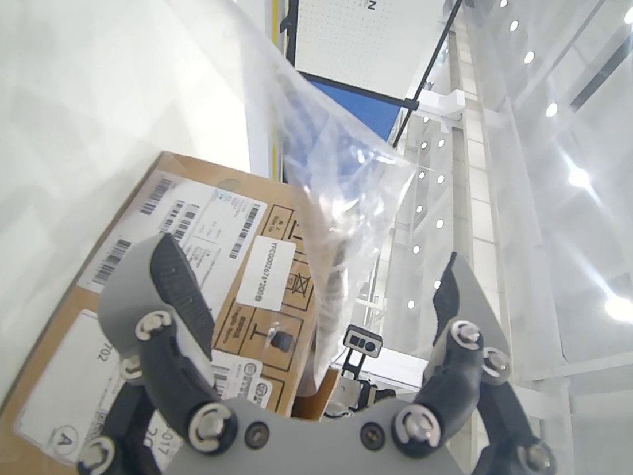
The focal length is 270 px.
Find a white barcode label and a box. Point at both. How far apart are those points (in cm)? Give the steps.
White barcode label: pixel (255, 207), depth ≈ 21.3 cm
Box: pixel (230, 219), depth ≈ 20.7 cm
Offset across the image ≈ 2.1 cm
Depth offset = 21.3 − 20.7 = 0.6 cm
Straight-line distance = √(offset across the image² + depth offset²) = √(2.1² + 0.6²) = 2.2 cm
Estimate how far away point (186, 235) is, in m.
0.20
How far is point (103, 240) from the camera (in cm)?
19.1
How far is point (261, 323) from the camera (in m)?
0.18
